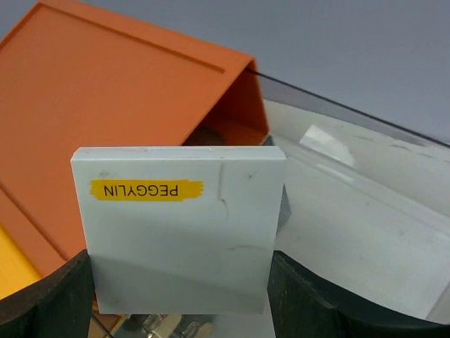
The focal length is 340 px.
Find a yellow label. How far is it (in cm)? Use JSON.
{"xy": [106, 190], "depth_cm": 11.8}
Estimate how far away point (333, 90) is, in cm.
37.7
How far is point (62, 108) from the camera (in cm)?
22.9
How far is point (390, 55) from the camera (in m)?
0.309
